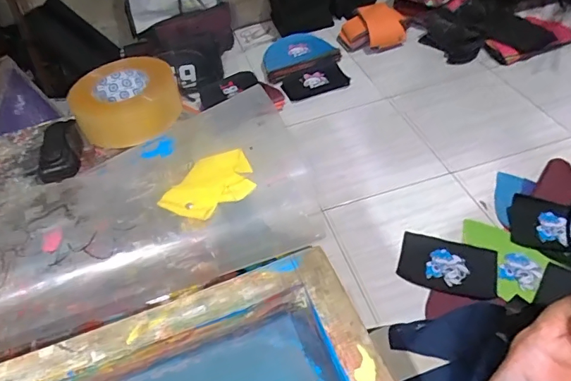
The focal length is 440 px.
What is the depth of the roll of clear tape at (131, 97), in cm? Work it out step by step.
Edges: (74, 117), (177, 82)
Actual size ≈ 14.8 cm
Apparent size = sqrt((177 - 74)^2 + (117 - 82)^2) = 109 px
Distance = focal length * actual size / apparent size = 440 * 14.8 / 109 = 59.7 cm
